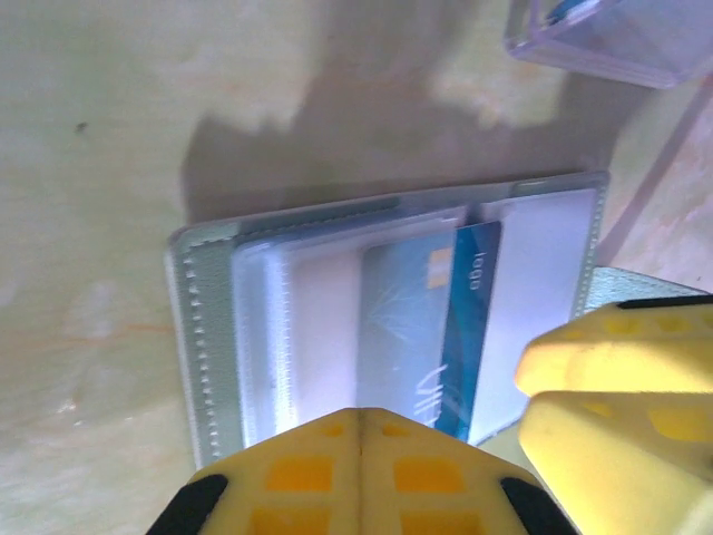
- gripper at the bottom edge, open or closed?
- The gripper at the bottom edge is closed.
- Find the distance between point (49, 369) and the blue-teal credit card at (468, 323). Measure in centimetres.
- 10.7 centimeters
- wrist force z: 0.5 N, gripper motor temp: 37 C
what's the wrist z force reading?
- The wrist z force reads 0.5 N.
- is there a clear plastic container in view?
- Yes
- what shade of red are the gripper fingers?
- Yellow
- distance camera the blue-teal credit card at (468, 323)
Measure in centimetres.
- 13.5 centimeters
